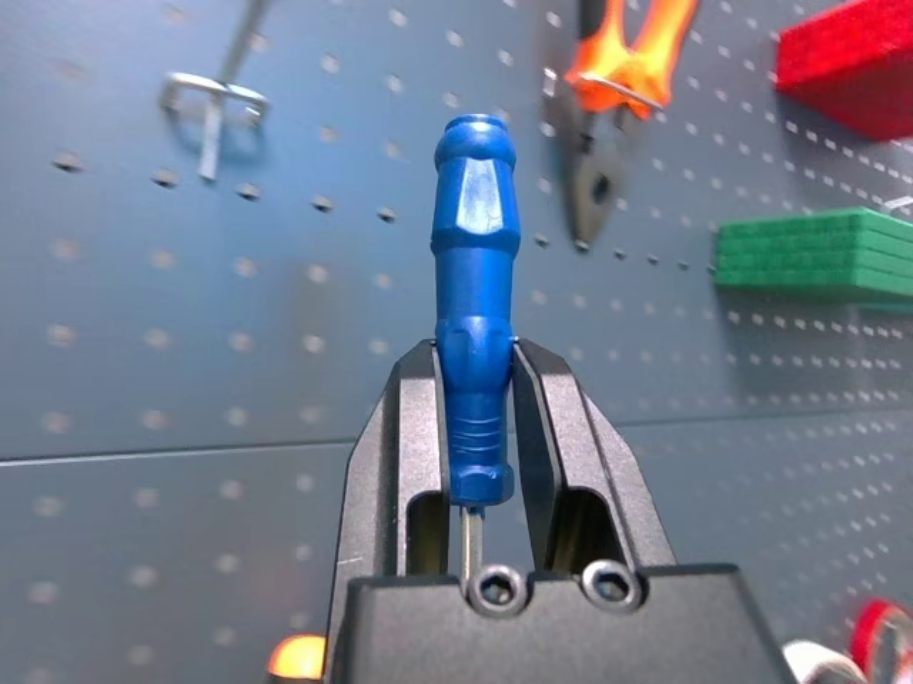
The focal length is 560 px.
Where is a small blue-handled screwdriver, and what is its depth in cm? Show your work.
Position in the image: (475, 344)
Opposite edges: (437, 346), (511, 346)
Apparent size = 511 - 437 = 74 px
Real size ≈ 1.6 cm
Depth = focal length · real size / apparent size = 560 · 1.6 / 74 = 12.1 cm
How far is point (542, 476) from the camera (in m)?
0.093
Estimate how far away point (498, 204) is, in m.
0.123
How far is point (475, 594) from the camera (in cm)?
6.3
